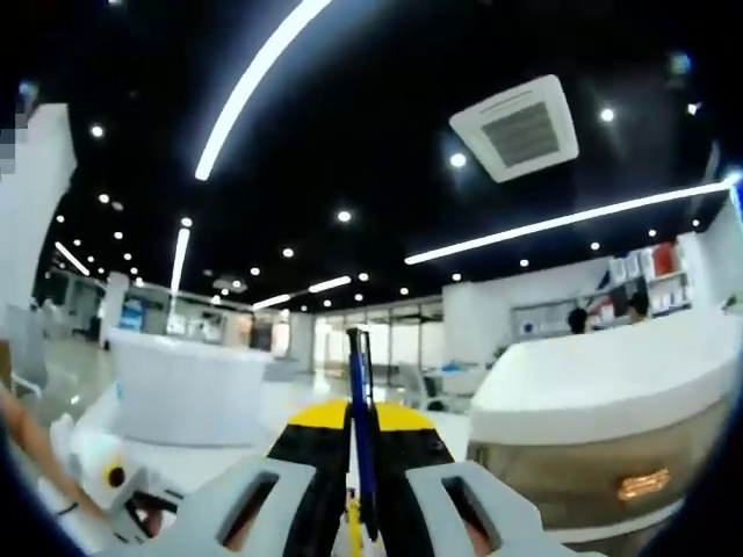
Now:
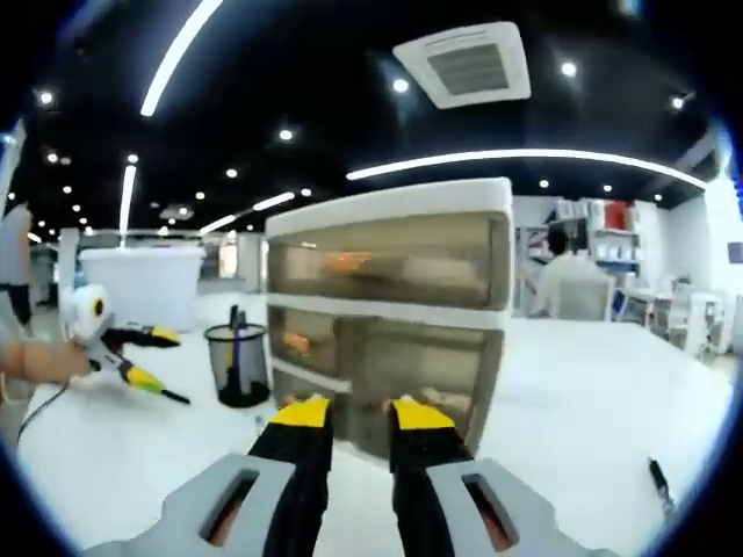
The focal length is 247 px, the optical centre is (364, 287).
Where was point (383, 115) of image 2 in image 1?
[442, 194]
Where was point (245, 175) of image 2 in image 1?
[301, 256]
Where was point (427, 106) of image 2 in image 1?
[485, 180]
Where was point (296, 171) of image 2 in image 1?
[353, 255]
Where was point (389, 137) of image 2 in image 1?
[447, 217]
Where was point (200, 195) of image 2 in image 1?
[255, 271]
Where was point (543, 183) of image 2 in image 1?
[595, 246]
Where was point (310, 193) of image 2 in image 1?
[367, 278]
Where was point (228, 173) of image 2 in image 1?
[284, 252]
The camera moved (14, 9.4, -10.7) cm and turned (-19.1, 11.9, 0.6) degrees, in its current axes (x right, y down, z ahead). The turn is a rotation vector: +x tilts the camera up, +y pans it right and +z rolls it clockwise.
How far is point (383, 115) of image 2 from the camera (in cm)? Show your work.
Same point in image 1: (442, 194)
Lens distortion: too large to triangulate
Estimated depth ≈ 224.2 cm
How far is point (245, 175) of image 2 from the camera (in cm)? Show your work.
Same point in image 1: (301, 256)
Lens distortion: too large to triangulate
Estimated depth ≈ 346.7 cm
